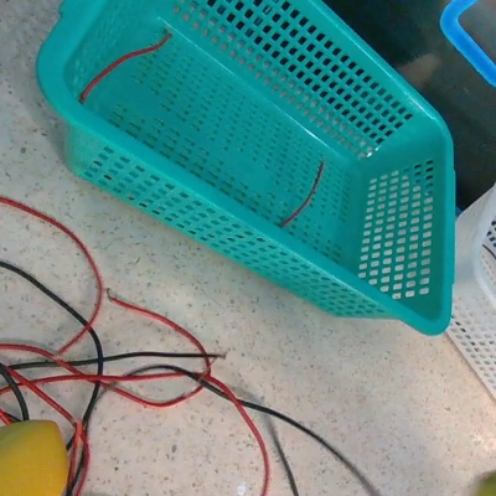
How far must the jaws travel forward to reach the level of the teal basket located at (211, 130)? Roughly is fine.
Roughly 38 cm.
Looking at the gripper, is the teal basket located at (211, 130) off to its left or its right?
Left.
